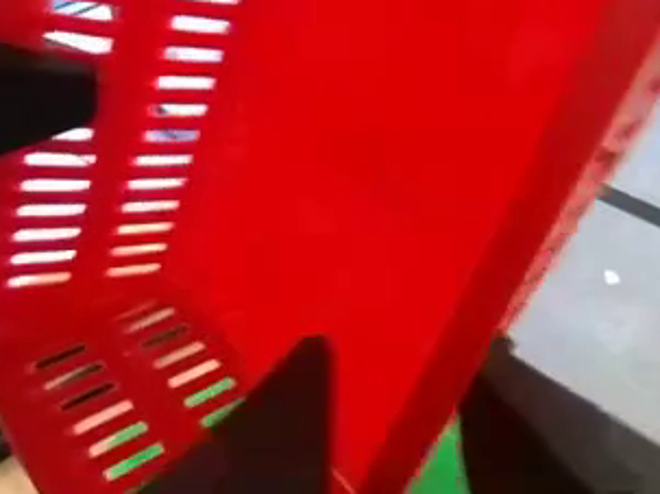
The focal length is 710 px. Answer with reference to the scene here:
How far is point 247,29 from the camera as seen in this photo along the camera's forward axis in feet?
0.600

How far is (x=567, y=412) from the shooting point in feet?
0.259

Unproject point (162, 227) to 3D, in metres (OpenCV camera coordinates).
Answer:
(-0.047, -0.006, 0.198)

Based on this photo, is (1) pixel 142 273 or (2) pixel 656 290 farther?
(2) pixel 656 290

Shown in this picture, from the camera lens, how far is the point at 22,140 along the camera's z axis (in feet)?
0.493

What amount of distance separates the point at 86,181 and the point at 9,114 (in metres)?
0.036

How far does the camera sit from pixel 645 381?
1553 mm

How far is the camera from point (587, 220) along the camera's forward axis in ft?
6.519

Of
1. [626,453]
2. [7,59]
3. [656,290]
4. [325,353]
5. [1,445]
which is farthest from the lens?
[656,290]

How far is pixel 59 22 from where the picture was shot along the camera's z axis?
0.150 m

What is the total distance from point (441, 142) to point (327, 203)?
3.4cm

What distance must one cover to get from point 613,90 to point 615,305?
180.5 centimetres

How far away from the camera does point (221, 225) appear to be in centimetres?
19.6

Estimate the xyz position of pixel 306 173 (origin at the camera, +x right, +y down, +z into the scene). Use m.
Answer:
(-0.006, -0.018, 0.175)

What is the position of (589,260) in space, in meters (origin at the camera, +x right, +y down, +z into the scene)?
(0.685, 0.034, 1.862)

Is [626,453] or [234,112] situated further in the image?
[234,112]

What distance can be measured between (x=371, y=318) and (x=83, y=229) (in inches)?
3.12

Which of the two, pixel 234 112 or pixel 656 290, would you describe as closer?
pixel 234 112

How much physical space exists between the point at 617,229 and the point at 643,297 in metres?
0.268

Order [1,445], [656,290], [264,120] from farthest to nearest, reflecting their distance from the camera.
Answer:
[656,290] > [1,445] > [264,120]

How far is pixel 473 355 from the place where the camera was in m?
0.080

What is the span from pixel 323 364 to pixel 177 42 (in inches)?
4.33

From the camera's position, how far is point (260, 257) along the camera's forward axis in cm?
18.7
